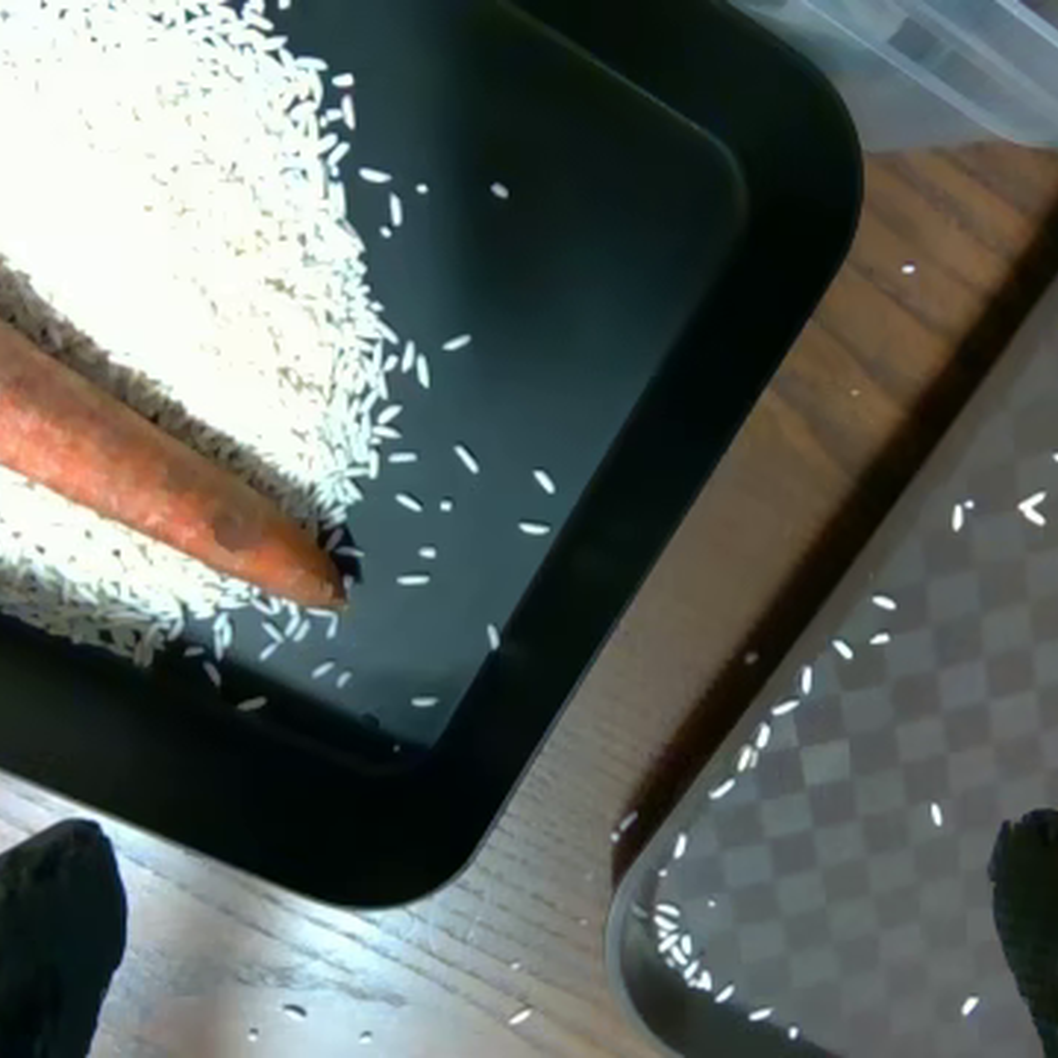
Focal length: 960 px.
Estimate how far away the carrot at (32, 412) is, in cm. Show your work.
Actual size: about 2.2 cm
Edge pixels: (3, 463), (61, 364)
Size in pixels = sqrt((61 - 3)^2 + (463 - 364)^2) = 115 px
Depth = focal length * actual size / size in pixels = 960 * 2.2 / 115 = 18.4 cm
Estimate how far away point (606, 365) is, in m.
0.211
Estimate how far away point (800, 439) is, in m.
0.222
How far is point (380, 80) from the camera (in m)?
0.190
